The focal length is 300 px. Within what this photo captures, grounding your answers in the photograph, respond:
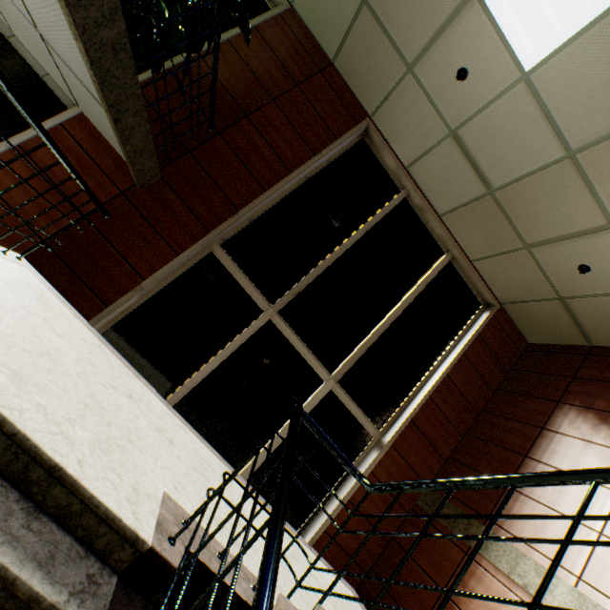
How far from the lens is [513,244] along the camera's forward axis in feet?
15.3

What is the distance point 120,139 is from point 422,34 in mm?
3684

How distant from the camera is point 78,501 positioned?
1.39m

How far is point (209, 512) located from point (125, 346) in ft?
7.67

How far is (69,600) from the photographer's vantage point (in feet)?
3.75

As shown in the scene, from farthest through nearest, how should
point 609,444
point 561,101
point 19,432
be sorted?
point 609,444, point 561,101, point 19,432

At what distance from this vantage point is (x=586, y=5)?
8.75 ft

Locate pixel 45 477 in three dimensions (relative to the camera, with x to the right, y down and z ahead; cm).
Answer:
(-116, 77, 136)

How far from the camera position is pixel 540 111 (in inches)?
133

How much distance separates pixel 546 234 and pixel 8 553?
5699 millimetres

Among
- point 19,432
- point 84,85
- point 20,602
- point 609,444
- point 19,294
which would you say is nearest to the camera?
point 20,602

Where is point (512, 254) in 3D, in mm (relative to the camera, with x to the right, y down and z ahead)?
(3252, -785, 4785)

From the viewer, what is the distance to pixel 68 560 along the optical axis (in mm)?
1264

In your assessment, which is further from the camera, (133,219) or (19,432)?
(133,219)

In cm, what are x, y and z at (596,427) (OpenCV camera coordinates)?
(372, 156, 390)

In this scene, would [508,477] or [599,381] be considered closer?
[508,477]

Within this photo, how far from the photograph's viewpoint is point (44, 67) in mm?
3477

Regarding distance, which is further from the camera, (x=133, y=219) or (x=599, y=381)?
(x=599, y=381)

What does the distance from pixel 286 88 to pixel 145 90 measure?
1936mm

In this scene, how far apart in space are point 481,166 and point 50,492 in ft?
17.5

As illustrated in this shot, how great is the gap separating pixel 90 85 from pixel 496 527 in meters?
6.35

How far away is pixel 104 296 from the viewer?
356 cm

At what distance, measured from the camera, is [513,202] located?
4.24 metres
